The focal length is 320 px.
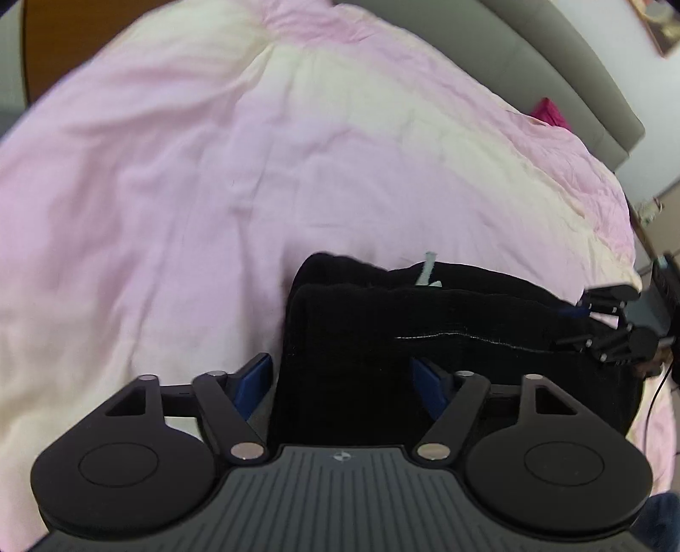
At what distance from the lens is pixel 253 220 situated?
0.210 m

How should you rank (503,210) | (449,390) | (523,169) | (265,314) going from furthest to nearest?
(523,169)
(503,210)
(265,314)
(449,390)

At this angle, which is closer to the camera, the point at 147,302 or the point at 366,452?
the point at 366,452

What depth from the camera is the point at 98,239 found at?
14.8 centimetres

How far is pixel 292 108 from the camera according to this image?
0.291 m

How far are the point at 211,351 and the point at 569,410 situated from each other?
167 mm

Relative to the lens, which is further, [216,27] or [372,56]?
[372,56]

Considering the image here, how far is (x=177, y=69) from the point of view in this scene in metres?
0.227

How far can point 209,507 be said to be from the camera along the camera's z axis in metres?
0.041

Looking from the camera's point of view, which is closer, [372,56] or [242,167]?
[242,167]

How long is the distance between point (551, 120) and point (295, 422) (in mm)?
1194

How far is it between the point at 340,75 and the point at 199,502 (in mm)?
475

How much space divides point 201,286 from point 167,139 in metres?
0.127

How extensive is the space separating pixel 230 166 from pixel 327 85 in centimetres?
21.7

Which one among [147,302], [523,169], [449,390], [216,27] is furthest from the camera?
[523,169]

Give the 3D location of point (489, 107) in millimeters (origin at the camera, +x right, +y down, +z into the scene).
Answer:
(348, -397, 585)

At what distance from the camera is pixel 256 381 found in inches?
4.42

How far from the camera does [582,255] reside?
55.5cm

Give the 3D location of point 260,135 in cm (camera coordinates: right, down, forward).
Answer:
(-6.9, -12.6, 25.0)

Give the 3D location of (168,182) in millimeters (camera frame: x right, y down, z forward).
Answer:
(-119, -67, 189)

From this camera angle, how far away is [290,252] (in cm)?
21.4

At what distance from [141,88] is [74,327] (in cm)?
21.0

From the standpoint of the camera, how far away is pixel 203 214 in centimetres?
19.3
